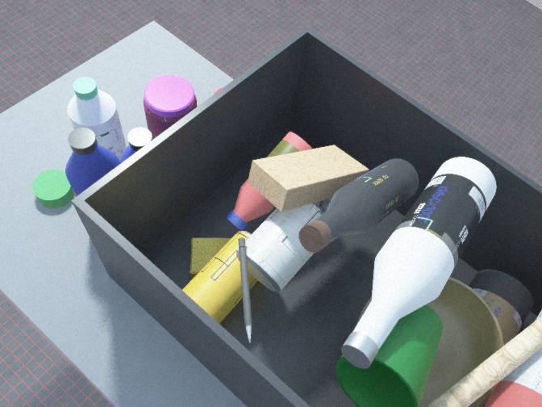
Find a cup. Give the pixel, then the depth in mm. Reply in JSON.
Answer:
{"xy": [402, 358], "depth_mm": 464}

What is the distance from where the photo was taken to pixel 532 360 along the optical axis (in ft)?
1.726

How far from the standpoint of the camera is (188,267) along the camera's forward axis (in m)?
0.730

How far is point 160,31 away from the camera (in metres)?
0.966

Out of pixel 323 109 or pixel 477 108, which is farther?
pixel 477 108

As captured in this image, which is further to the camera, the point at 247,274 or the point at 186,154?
the point at 186,154

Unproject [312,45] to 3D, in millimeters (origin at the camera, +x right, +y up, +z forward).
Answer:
(60, 226, 701)

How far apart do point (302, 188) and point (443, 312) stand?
0.241 meters

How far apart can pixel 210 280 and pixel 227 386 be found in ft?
0.466

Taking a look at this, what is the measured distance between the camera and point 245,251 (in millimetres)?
582

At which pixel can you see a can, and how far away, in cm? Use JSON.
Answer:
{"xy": [279, 246], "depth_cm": 58.4}

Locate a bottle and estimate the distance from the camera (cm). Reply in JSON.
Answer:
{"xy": [422, 252], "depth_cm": 49.1}

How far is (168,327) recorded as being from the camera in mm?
655

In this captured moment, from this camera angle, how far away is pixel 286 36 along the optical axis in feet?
7.495

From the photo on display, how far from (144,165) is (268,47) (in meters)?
1.795

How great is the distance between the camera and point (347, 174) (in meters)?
0.614

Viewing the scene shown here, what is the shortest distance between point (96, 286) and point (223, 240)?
190 mm

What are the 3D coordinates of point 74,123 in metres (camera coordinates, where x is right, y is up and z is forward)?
(-0.282, 0.114, 0.716)

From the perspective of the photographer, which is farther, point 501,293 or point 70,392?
point 70,392

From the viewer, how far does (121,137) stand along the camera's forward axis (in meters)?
0.778
